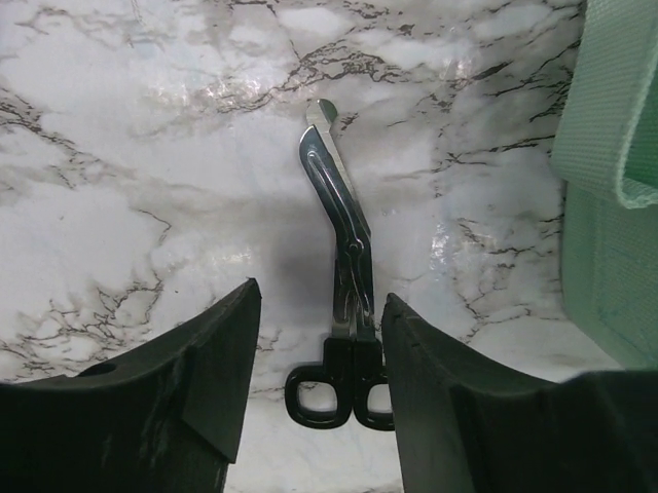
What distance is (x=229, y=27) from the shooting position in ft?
0.459

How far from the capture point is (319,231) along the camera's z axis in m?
0.163

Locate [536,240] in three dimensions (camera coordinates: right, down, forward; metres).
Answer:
(0.081, -0.004, 0.159)

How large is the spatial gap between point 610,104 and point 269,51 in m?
0.106

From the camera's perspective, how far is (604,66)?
0.097 m

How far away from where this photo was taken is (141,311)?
180mm

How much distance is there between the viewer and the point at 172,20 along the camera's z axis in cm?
14.0

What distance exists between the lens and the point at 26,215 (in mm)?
168

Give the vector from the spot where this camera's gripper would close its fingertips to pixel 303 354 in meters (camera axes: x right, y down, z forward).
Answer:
(-0.006, 0.028, 0.033)

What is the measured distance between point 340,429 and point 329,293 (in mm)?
74

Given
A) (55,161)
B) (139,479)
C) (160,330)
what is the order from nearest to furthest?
1. (139,479)
2. (55,161)
3. (160,330)

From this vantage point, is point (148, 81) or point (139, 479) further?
point (148, 81)

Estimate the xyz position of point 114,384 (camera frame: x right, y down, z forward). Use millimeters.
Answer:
(-35, 21, 64)

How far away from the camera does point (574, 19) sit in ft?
0.437

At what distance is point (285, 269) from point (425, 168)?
69mm

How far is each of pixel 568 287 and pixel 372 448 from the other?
0.118 metres

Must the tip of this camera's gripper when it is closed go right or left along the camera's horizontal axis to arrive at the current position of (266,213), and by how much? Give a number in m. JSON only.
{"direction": "left", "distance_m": 0.020}

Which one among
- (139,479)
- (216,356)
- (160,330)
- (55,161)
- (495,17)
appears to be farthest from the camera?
(160,330)

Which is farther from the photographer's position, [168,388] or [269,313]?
[269,313]

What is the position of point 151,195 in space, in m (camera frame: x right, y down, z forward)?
(-0.073, -0.023, 0.162)

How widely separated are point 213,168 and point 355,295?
76mm

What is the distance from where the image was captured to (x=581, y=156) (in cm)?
10.2

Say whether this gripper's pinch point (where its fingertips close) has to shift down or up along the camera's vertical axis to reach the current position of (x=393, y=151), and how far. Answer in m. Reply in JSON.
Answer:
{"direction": "up", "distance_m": 0.056}

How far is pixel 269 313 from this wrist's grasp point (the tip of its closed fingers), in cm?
3.5

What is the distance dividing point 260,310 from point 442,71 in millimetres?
117

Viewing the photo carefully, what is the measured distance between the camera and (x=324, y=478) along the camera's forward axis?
206 millimetres

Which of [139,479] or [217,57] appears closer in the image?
[139,479]
